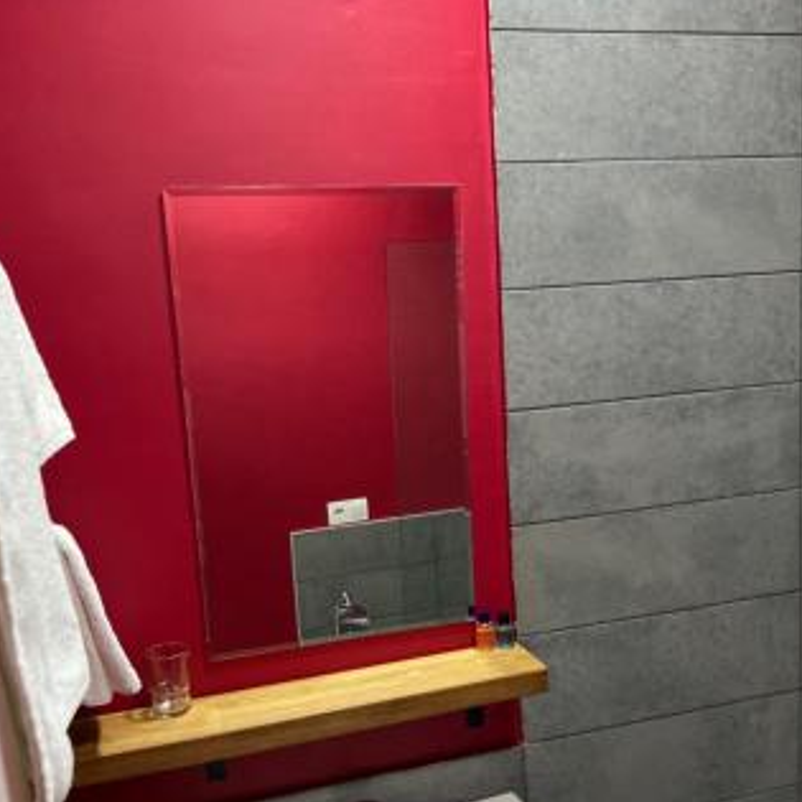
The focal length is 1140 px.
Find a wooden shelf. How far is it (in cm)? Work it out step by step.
Position in the image: (304, 714)
Edges: (80, 754), (543, 668)
Apparent size = √((543 − 80)² + (754 − 668)²) = 471 px
True size ≈ 59.0 cm
Depth = focal length × true size / apparent size = 1140 × 59.0 / 471 = 142.8 cm
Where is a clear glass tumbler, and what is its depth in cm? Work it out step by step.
Position in the image: (169, 678)
Edges: (169, 642), (169, 716)
Apparent size = 716 − 642 = 74 px
True size ≈ 9.2 cm
Depth = focal length × true size / apparent size = 1140 × 9.2 / 74 = 141.7 cm
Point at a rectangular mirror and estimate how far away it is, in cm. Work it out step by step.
Position in the image: (322, 411)
Edges: (306, 192), (337, 635)
Apparent size = √((337 − 306)² + (635 − 192)²) = 444 px
True size ≈ 57.9 cm
Depth = focal length × true size / apparent size = 1140 × 57.9 / 444 = 148.7 cm
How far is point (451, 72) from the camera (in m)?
1.448
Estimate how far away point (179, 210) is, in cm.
138.8
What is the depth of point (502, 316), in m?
1.511
